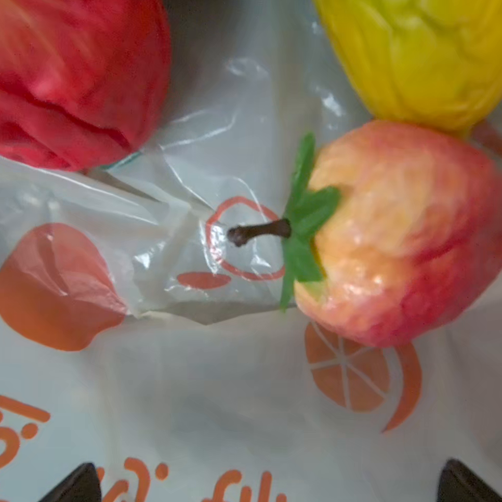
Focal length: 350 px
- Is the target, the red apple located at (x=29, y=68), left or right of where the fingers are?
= left
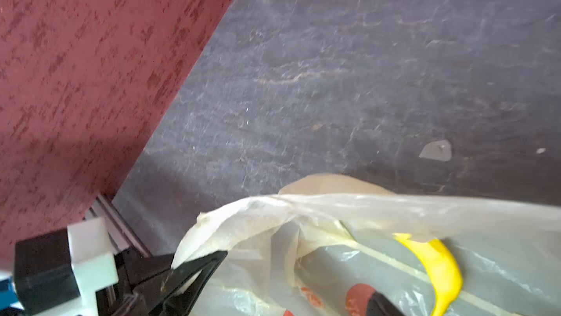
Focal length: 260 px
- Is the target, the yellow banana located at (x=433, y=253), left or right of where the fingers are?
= right
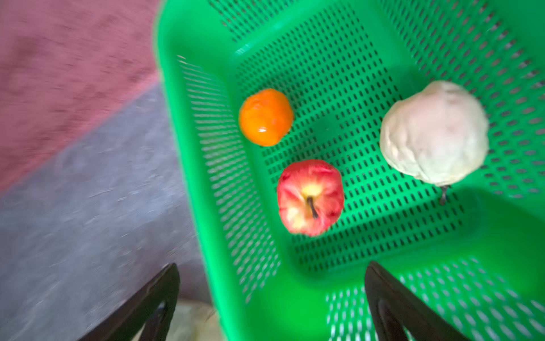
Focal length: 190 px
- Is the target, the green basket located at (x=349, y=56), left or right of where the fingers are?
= right
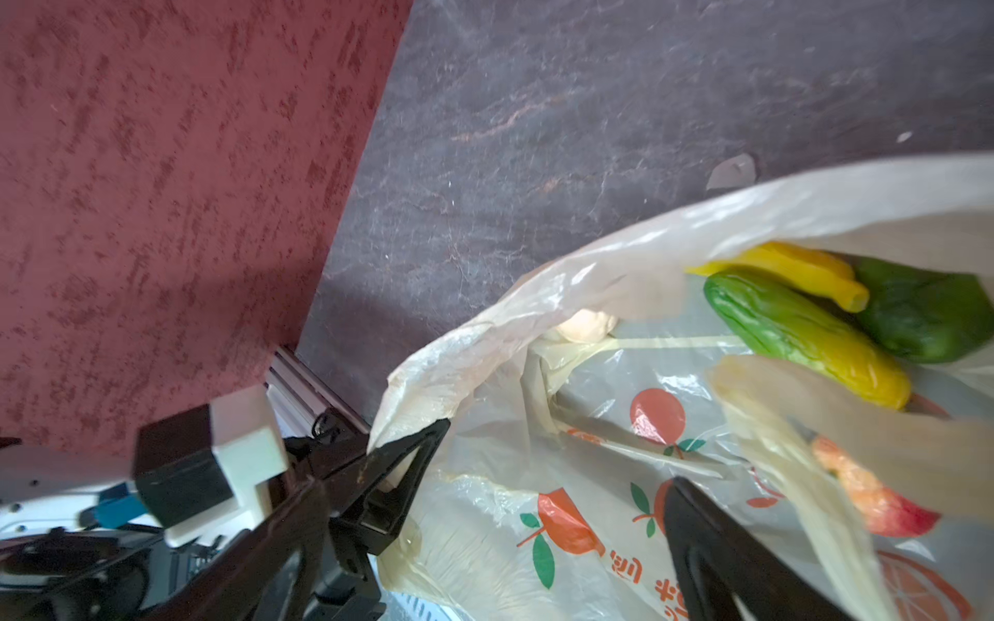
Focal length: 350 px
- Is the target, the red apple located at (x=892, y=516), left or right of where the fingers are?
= right
